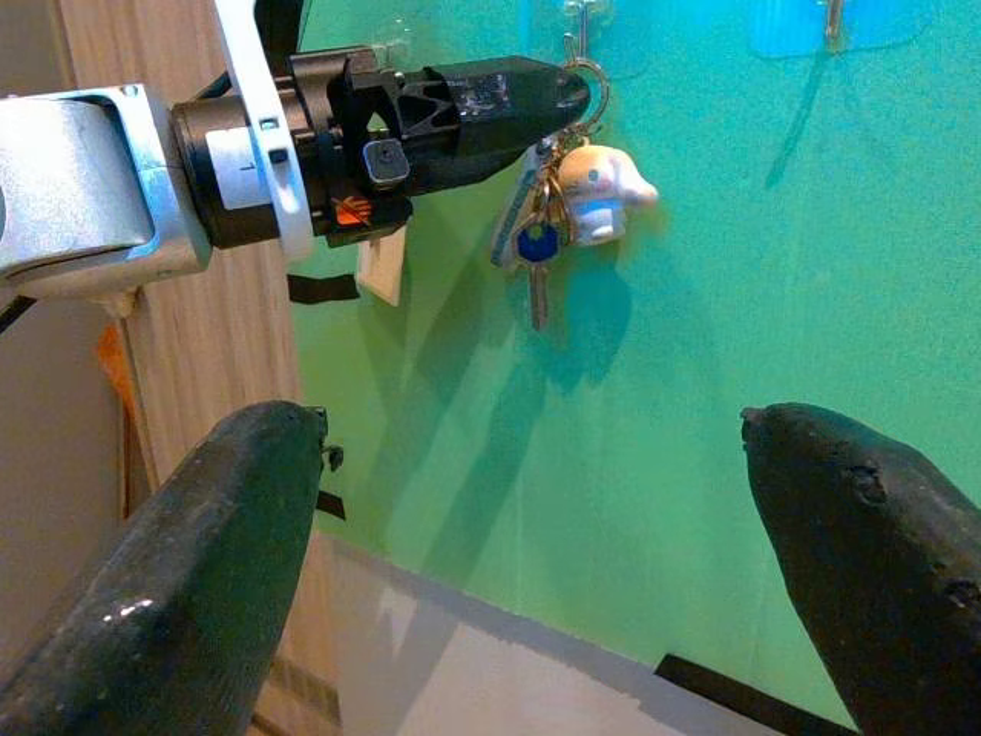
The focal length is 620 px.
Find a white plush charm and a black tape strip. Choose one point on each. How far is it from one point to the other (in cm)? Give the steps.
White plush charm: pixel (601, 183), depth ~ 24.3 cm
Black tape strip: pixel (757, 712), depth ~ 28.8 cm
Offset across the image ~ 24.7 cm
Depth offset = 28.8 - 24.3 = 4.5 cm
Distance = sqrt(offset across the image**2 + depth offset**2) = sqrt(24.7**2 + 4.5**2) = 25.1 cm
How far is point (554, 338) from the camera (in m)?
0.295
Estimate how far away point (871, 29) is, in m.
0.201
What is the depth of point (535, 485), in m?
0.326
